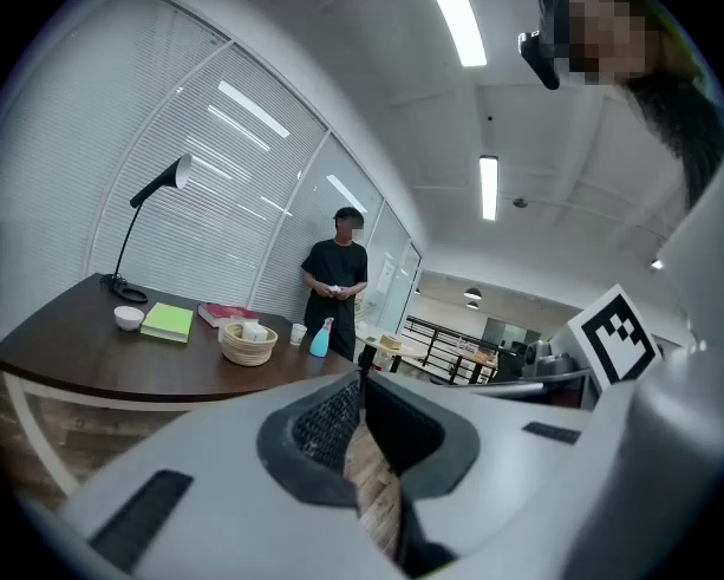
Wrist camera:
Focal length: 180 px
Along the camera's viewing axis, pixel (x=399, y=252) is 278 cm out.
Pixel (x=292, y=312) and pixel (x=399, y=252) sit about 197 cm from each other.
In camera coordinates, pixel (x=243, y=252) has a depth of 101 cm.
